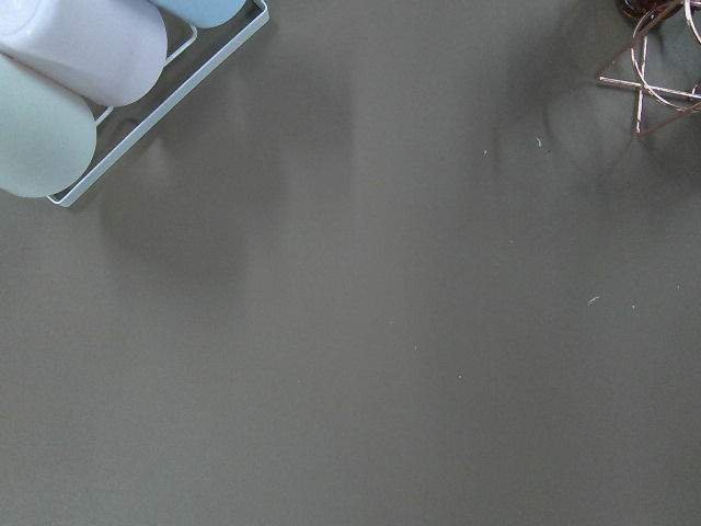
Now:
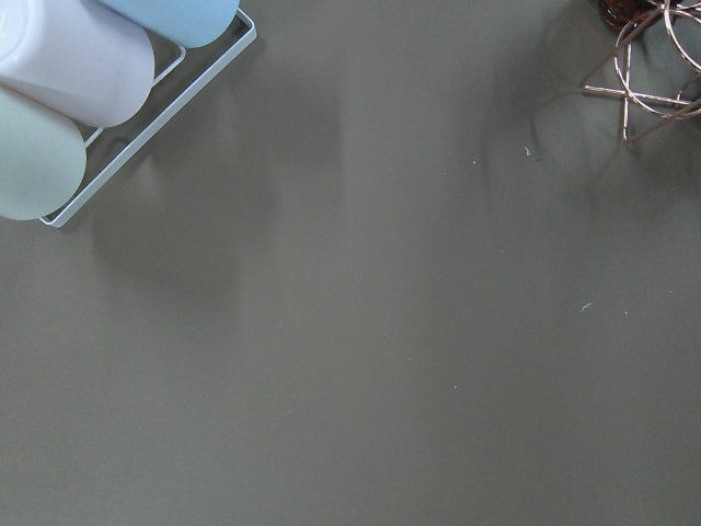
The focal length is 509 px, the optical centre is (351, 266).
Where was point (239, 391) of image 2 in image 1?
[244, 375]
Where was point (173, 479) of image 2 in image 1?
[176, 460]
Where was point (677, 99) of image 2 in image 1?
[692, 93]
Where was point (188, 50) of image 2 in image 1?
[200, 31]
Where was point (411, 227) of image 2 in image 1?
[420, 215]
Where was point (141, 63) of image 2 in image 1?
[154, 42]
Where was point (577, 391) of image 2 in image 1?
[582, 384]
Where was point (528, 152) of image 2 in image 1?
[540, 143]
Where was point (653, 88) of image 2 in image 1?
[668, 81]
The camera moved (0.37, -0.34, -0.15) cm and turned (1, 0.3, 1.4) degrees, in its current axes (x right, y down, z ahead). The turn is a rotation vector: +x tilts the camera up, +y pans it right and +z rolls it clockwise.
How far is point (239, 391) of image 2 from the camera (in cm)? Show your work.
Match in image 1: (244, 375)
Lens distortion: small
Without the rotation = (244, 375) rotated by (-1, -0.3, -1.4) degrees = (244, 387)
Parallax in x = 244 - 239 = 5 px, too small to triangulate
Depth by eye ≈ 39.6 cm
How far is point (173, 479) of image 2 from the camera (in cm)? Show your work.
Match in image 1: (176, 460)
Lens distortion: small
Without the rotation = (176, 460) rotated by (-1, -0.3, -1.4) degrees = (177, 475)
Parallax in x = 177 - 173 = 4 px, too small to triangulate
Depth by eye ≈ 38.7 cm
